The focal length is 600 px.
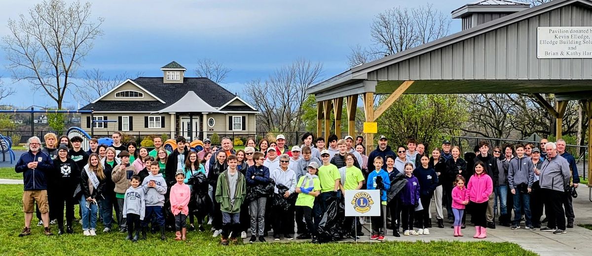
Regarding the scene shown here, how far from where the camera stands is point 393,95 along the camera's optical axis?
12.8m

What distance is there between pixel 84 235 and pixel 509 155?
7.99 metres

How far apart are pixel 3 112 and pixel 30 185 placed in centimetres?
2390

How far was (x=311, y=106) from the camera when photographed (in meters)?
40.6

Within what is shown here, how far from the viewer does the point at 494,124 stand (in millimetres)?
38969

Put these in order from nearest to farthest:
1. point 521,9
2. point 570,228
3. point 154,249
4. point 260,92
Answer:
point 154,249
point 570,228
point 521,9
point 260,92

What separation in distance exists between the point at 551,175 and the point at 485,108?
29.6m

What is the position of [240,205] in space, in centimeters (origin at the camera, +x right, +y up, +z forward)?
(-92, -130, 1005)

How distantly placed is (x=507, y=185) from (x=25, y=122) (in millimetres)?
51539

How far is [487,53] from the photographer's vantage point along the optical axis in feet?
43.0

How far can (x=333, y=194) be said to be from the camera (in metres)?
9.89

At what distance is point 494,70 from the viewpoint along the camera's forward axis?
43.2 ft

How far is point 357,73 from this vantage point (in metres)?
13.1

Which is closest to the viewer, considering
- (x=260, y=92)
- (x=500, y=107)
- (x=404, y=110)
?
(x=404, y=110)

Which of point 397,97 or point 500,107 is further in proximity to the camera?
point 500,107

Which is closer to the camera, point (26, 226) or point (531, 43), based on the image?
point (26, 226)

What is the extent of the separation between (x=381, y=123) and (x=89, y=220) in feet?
59.2

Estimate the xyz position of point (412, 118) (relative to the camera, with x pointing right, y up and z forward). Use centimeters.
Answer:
(514, 42, 2652)

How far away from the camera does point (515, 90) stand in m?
19.5

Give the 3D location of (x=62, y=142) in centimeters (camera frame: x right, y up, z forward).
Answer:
(-437, -27, 1127)

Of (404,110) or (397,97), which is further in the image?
(404,110)

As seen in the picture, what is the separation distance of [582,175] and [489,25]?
14.8 m

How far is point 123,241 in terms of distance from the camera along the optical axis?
9875 mm
